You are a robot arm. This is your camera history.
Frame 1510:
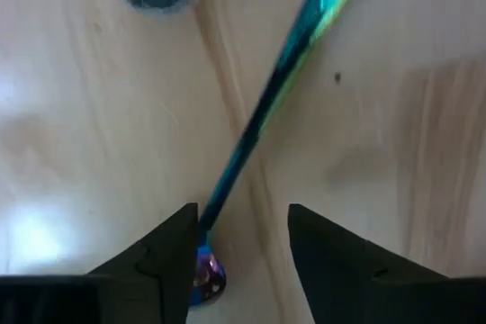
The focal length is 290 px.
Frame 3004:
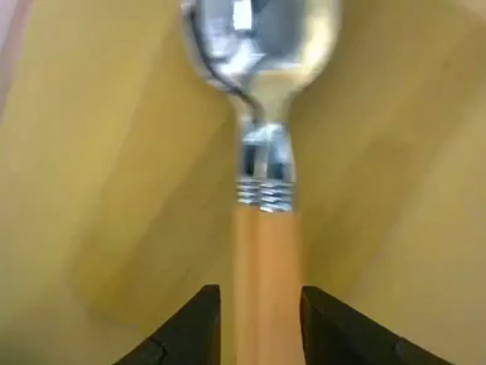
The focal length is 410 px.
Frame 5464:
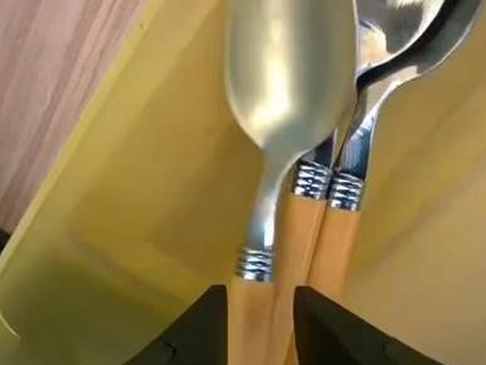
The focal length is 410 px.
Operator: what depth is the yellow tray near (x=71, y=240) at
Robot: 16.0 centimetres
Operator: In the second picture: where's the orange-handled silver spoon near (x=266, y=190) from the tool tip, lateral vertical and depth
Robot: right: 0.3 centimetres; up: 2.4 centimetres; forward: 2.5 centimetres
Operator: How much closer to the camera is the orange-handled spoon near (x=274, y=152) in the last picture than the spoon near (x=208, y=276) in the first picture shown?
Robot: 2.1 centimetres
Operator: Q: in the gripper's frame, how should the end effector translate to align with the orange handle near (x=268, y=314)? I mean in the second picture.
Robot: right: 0.3 centimetres; down: 1.2 centimetres
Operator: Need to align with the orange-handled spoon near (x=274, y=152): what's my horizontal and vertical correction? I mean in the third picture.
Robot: right: 0.3 centimetres; up: 3.8 centimetres
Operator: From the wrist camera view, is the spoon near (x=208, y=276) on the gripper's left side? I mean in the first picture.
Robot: yes
